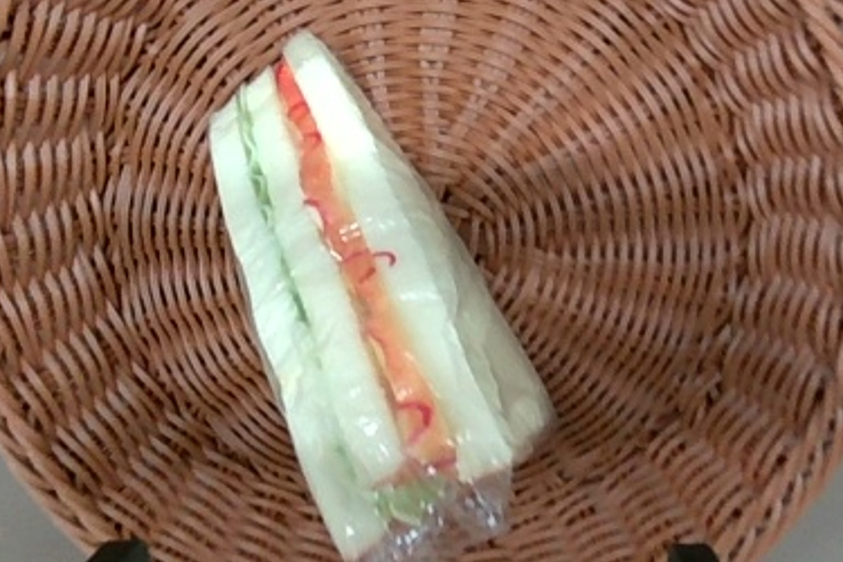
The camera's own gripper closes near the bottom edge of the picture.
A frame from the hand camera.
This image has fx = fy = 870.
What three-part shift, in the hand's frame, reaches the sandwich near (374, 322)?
0.013 m to the left, 0.033 m up, 0.055 m forward
